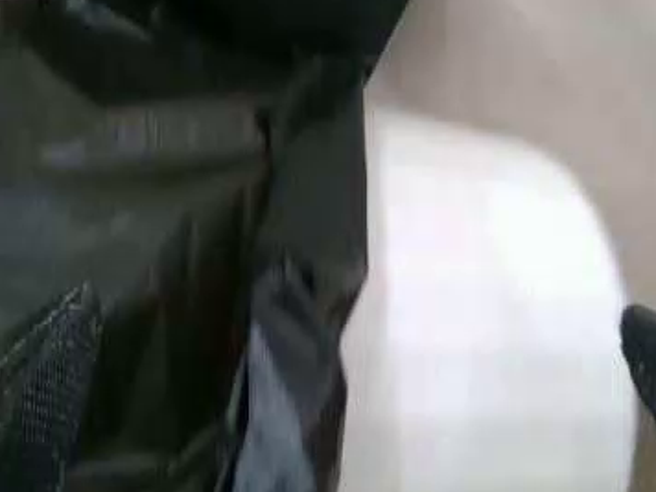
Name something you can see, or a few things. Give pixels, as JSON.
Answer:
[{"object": "garbage bag", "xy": [159, 314]}, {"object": "white trash bin", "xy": [491, 406]}]

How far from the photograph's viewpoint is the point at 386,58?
1.527 feet

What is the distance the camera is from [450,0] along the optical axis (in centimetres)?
42.7

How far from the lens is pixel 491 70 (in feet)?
1.473

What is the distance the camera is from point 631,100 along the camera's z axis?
0.436 meters

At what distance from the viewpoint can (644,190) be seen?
0.475 meters

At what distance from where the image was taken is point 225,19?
1.249 ft

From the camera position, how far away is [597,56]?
423mm
